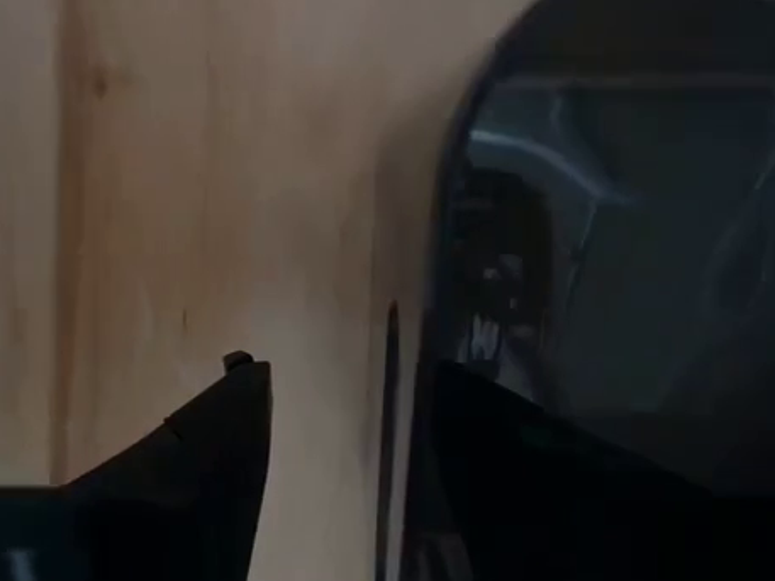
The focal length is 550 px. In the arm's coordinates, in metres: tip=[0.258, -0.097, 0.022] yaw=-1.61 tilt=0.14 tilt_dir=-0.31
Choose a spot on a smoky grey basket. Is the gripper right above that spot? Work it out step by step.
Smoky grey basket: at (645, 237)
Spot straight below the gripper: (340, 329)
Error right in the picture ≈ 0.082 m
Error up in the picture ≈ 0.025 m
Picture right, in the arm's axes = (cos(yaw), sin(yaw)) = (cos(-1.61), sin(-1.61)) = (-0.039, -0.999)
Picture up, in the arm's axes = (-sin(yaw), cos(yaw)) = (0.999, -0.039)
Move = error right · picture right + error up · picture up = 0.082 · (-0.039, -0.999) + 0.025 · (0.999, -0.039) = (0.022, -0.083) m
Goal = tip + move = (0.258, -0.097) + (0.022, -0.083) = (0.280, -0.180) m
Distance to move = √(0.022² + (-0.083)²) = 0.086 m
Lined up (within 0.02 m)? 0.086 ≥ 0.02, so no
